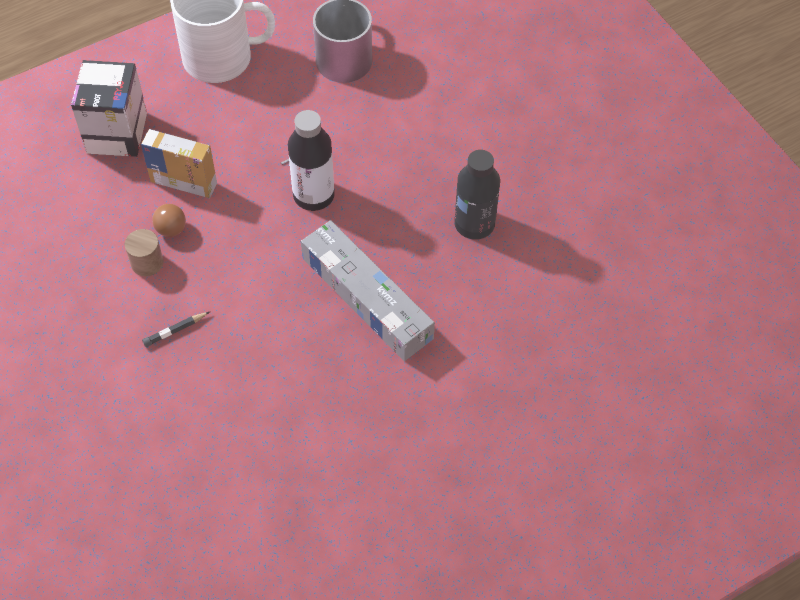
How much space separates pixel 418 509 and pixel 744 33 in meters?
1.650

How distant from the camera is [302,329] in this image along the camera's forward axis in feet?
5.100

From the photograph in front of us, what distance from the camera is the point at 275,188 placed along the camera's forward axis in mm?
1658

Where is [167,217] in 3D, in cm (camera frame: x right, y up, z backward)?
(-27.6, 9.8, -158.8)

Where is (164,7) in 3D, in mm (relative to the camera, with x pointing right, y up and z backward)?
(-486, 603, -2756)

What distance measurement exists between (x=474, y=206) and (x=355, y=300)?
0.583ft

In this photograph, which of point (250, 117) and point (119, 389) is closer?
point (119, 389)

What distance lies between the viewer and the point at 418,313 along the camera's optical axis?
4.990 ft

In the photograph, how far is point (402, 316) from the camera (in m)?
1.519

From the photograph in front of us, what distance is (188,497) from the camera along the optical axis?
56.93 inches

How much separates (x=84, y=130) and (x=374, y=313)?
440 millimetres

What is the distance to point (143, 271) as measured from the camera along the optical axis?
62.23 inches

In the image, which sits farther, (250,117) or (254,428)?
(250,117)

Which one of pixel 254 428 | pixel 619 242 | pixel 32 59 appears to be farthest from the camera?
pixel 32 59

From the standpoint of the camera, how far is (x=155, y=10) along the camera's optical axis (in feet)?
9.027

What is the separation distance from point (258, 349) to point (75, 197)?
0.319 metres

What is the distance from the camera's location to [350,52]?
5.570 ft
